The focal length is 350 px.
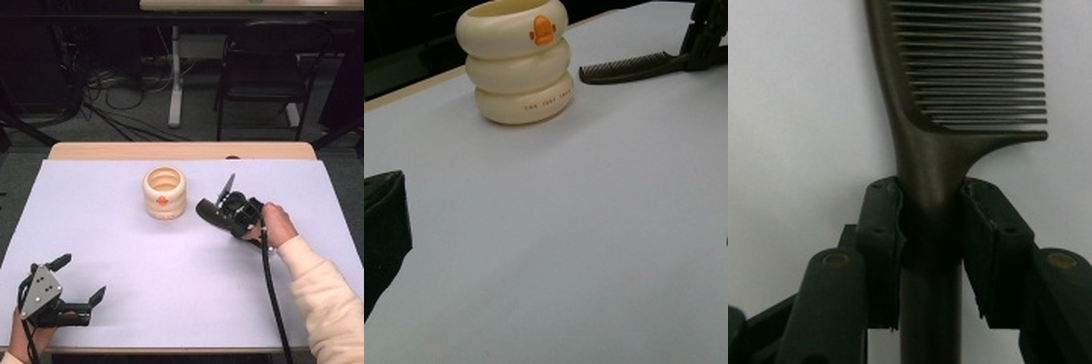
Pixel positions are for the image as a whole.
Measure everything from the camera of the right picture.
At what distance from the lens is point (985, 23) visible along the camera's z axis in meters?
0.085

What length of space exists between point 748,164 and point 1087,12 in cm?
11.3

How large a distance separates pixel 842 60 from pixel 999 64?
44mm

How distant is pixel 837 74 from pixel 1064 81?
70mm

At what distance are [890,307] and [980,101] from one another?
5.2 centimetres

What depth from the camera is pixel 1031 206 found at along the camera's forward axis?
11.5cm

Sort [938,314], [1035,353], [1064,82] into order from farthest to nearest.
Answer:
[1064,82] → [938,314] → [1035,353]

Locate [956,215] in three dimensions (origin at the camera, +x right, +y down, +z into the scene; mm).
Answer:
(11, 8, 87)

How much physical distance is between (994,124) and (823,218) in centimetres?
5.6

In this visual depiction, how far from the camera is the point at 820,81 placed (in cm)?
9.9

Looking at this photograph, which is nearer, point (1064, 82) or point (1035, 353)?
point (1035, 353)

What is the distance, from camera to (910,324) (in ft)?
0.291

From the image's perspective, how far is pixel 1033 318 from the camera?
0.066 metres

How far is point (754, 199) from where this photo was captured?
100 mm

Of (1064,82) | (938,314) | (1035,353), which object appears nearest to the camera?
(1035,353)

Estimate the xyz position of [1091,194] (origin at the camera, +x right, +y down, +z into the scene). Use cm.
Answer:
(6.1, 0.4, 11.9)

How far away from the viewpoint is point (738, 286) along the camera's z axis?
10.3 centimetres

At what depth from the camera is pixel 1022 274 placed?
7.0 cm

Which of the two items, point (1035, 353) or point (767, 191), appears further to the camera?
point (767, 191)

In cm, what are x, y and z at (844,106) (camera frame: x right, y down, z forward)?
(-1.9, -2.2, 10.1)

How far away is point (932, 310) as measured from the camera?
0.087 m

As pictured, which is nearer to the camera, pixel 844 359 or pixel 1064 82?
pixel 844 359
